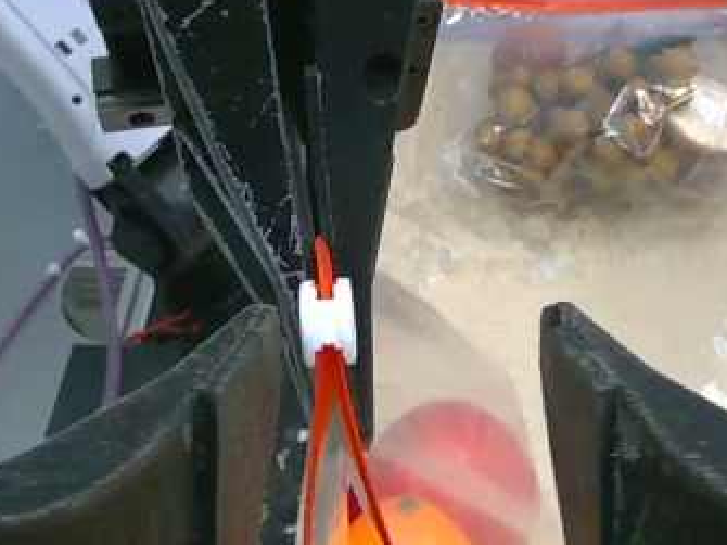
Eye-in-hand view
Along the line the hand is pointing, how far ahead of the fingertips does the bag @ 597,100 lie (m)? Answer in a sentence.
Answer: To be level with the bag @ 597,100, the gripper must still advance 0.331 m.
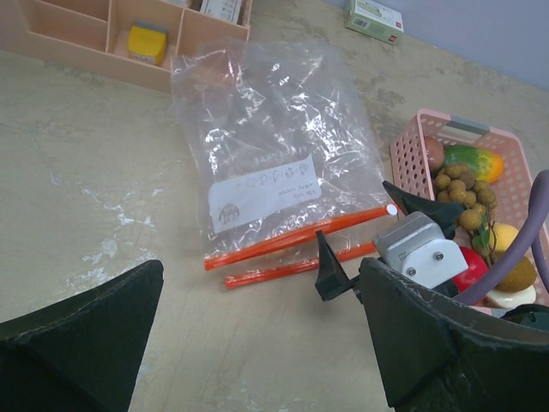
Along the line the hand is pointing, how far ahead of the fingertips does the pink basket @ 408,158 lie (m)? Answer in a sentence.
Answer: To be level with the pink basket, the gripper must still advance 0.308 m.
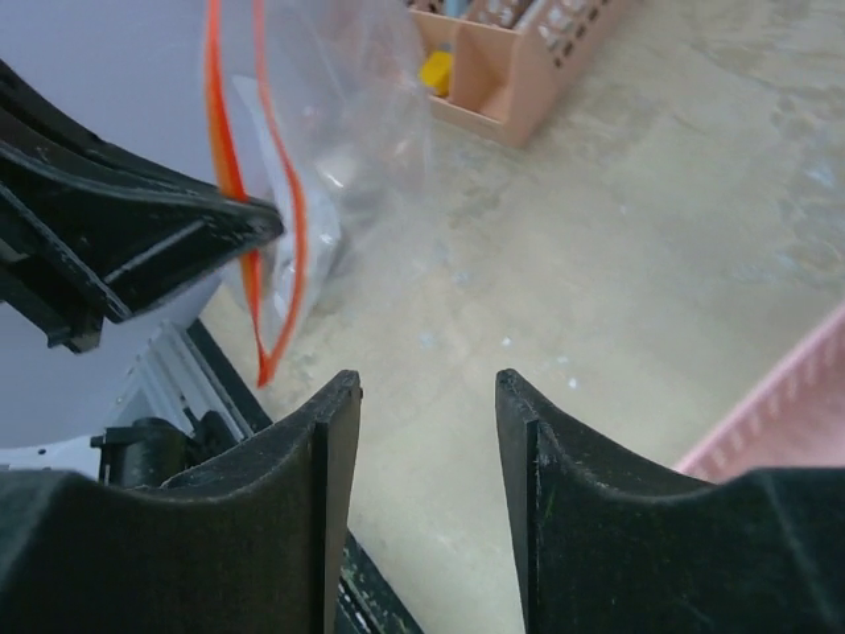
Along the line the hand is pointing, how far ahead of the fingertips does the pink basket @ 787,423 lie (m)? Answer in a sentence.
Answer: To be level with the pink basket, the gripper must still advance 0.076 m.
